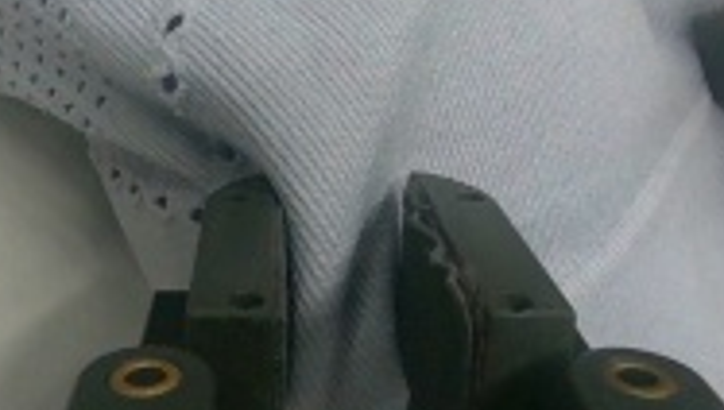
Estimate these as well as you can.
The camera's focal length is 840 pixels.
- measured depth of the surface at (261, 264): 0.087 metres
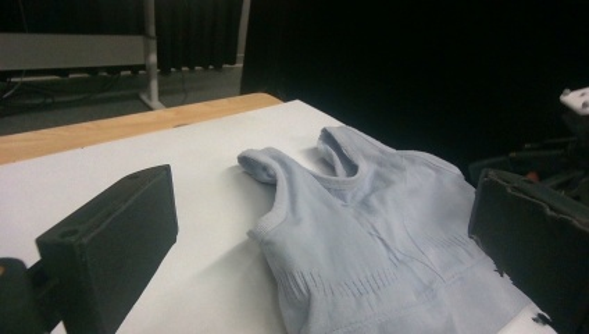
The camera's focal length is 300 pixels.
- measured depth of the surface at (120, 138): 0.422 metres
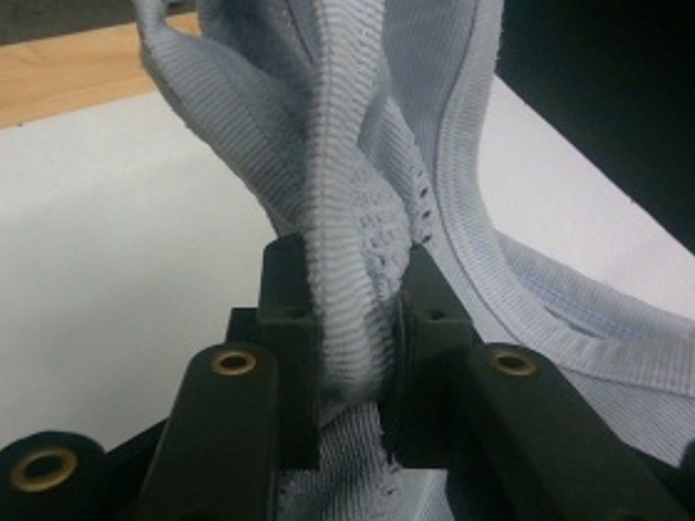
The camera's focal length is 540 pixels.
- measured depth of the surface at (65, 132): 0.317 metres
